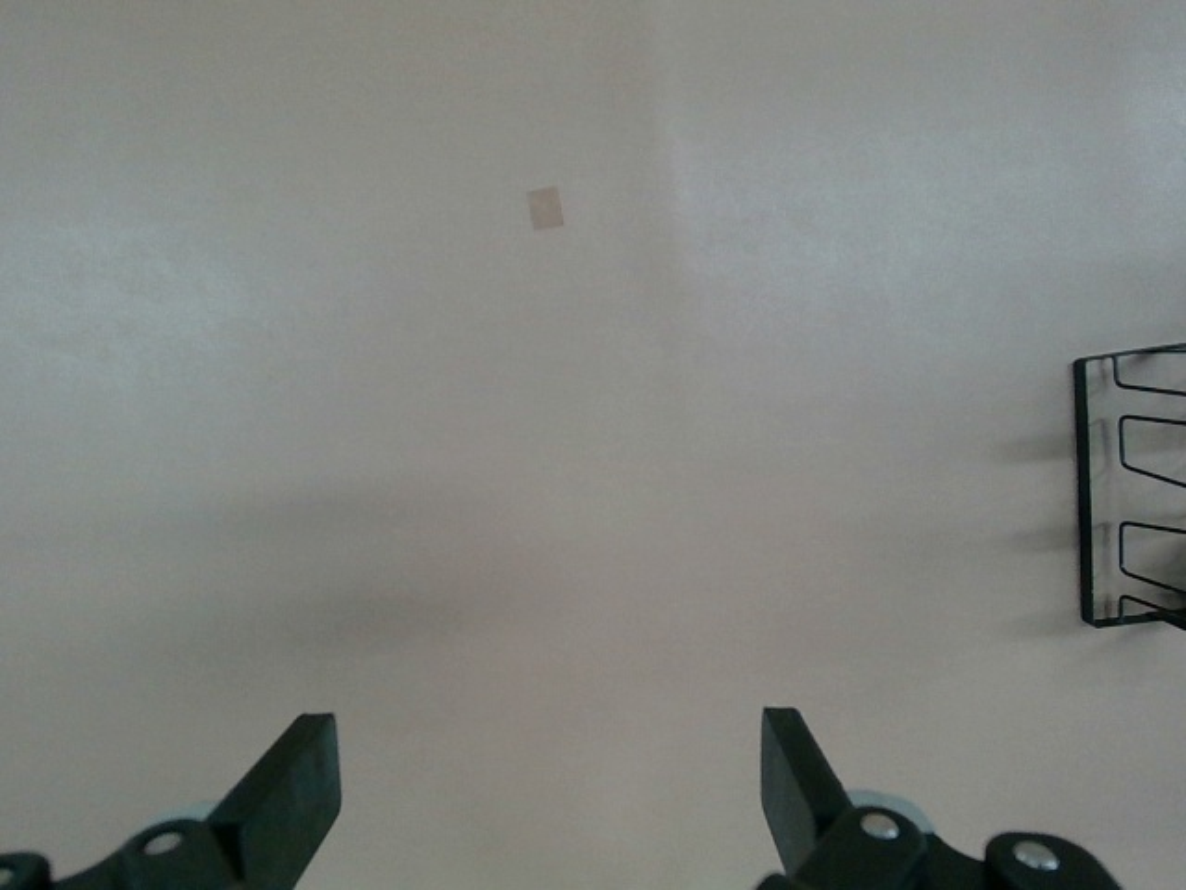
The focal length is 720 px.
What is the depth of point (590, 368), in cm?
56.7
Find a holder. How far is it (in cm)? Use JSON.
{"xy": [1135, 492], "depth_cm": 59.0}
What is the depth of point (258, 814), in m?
0.115
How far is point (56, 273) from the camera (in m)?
0.548
